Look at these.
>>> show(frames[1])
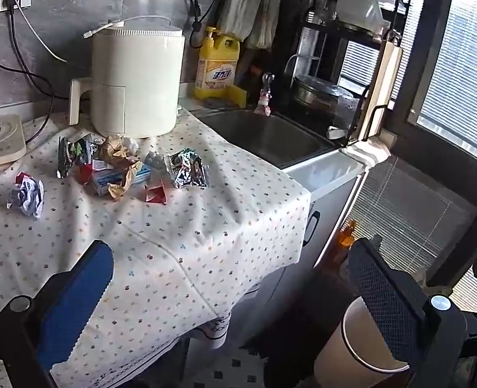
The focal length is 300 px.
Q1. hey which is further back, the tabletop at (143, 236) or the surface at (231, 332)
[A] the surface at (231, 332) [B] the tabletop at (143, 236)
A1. A

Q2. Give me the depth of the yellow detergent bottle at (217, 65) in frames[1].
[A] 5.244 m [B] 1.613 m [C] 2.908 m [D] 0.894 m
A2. D

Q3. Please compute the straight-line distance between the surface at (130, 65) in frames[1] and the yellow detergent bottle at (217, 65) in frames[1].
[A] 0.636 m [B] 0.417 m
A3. B

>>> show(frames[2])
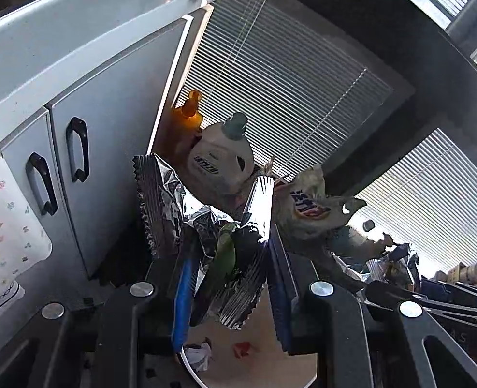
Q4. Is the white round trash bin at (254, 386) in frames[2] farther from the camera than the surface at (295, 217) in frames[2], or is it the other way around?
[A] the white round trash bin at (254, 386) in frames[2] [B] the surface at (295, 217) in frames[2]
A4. B

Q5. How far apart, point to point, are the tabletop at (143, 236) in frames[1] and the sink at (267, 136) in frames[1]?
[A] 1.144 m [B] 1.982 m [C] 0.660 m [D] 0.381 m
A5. C

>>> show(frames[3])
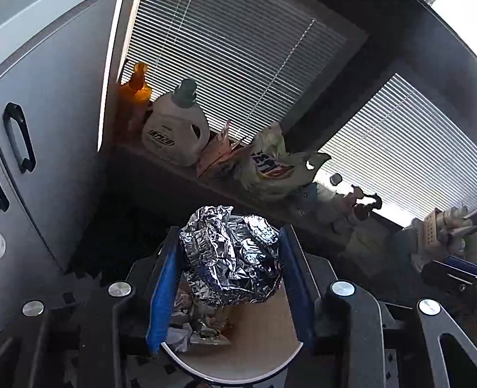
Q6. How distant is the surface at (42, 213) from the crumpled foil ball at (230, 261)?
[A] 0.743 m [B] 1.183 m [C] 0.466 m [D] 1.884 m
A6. C

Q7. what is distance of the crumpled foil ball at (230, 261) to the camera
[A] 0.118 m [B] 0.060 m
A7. A

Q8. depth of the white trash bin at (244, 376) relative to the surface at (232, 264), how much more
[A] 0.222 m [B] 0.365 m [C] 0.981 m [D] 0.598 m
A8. A

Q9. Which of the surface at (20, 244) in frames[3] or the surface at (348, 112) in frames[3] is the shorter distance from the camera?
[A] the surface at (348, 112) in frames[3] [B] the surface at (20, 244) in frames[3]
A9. B

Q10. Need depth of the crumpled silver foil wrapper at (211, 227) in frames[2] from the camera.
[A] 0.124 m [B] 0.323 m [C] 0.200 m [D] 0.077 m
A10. A

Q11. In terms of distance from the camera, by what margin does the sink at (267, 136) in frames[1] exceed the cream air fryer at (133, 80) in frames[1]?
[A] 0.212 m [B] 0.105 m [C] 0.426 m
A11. C

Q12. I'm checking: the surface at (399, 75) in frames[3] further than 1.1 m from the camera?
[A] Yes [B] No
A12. B

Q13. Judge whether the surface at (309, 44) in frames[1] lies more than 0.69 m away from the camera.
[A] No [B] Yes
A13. B

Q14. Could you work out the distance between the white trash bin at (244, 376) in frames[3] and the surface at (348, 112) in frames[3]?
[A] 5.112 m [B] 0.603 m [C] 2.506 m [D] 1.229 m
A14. B

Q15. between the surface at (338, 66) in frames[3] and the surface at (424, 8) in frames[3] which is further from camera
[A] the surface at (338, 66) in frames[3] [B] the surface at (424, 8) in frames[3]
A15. A

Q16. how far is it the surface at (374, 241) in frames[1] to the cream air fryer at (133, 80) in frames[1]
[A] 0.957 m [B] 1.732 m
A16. A

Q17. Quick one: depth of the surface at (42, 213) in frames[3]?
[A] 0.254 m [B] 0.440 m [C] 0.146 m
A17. B

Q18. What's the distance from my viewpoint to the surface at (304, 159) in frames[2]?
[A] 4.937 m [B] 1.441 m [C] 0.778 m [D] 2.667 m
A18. C

